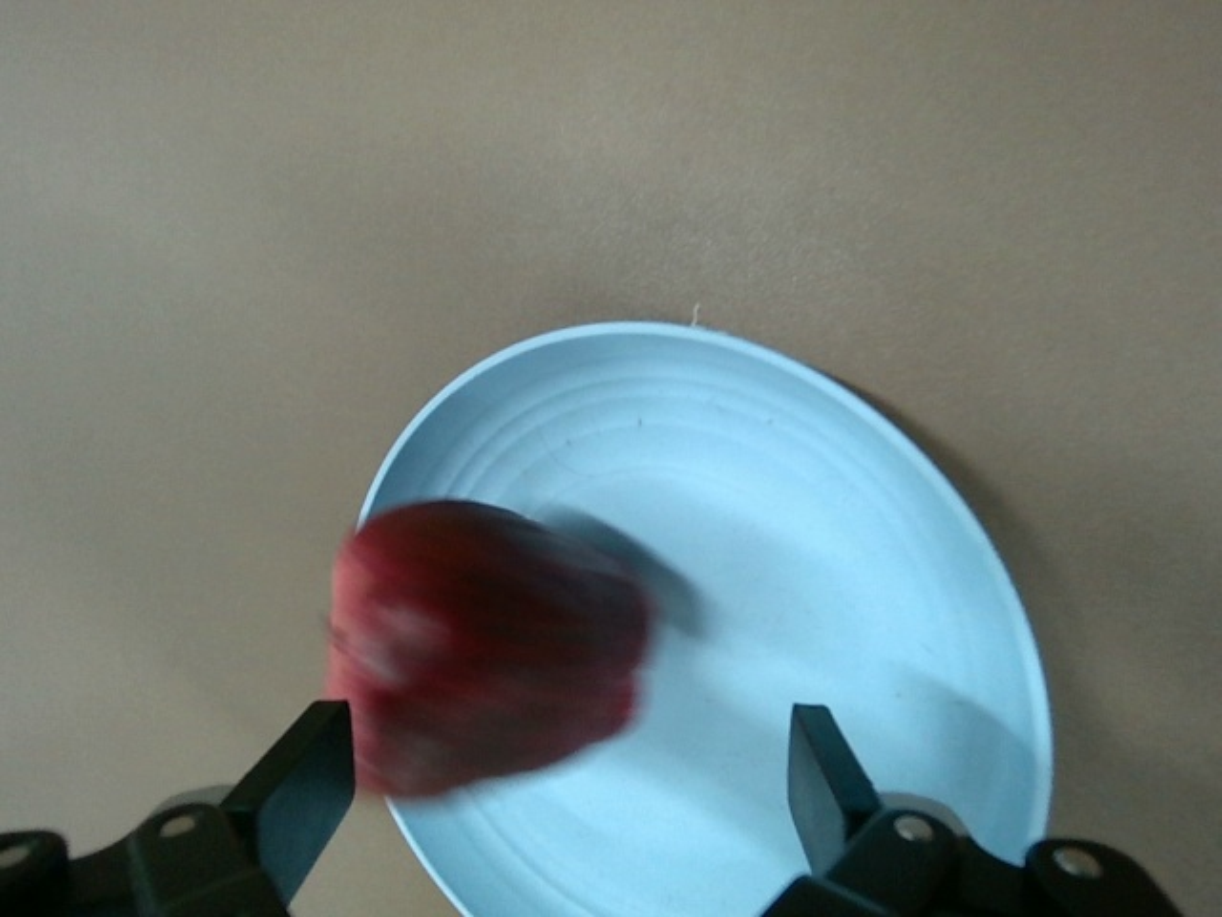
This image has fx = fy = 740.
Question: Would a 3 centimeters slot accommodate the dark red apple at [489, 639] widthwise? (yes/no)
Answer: no

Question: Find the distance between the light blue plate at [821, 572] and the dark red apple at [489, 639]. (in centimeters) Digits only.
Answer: 8.6

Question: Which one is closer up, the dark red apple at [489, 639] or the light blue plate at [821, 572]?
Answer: dark red apple

